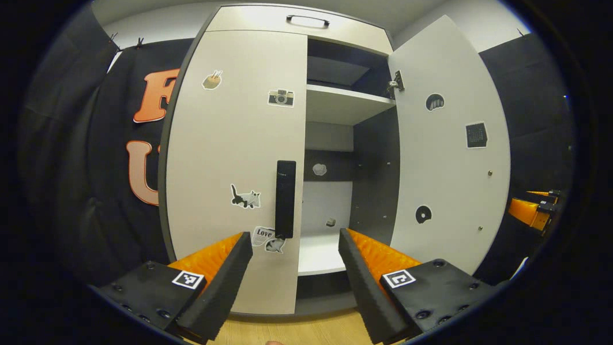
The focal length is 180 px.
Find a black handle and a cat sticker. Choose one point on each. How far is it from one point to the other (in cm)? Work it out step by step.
Black handle: at (285, 165), depth ~ 28.3 cm
Cat sticker: at (246, 200), depth ~ 30.0 cm
Offset in the image plane ~ 9.9 cm
Depth offset = 30.0 - 28.3 = 1.7 cm
Distance = sqrt(offset in the image plane**2 + depth offset**2) = sqrt(9.9**2 + 1.7**2) = 10.0 cm
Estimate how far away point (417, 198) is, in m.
0.308
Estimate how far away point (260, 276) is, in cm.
28.5
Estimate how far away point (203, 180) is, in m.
0.291
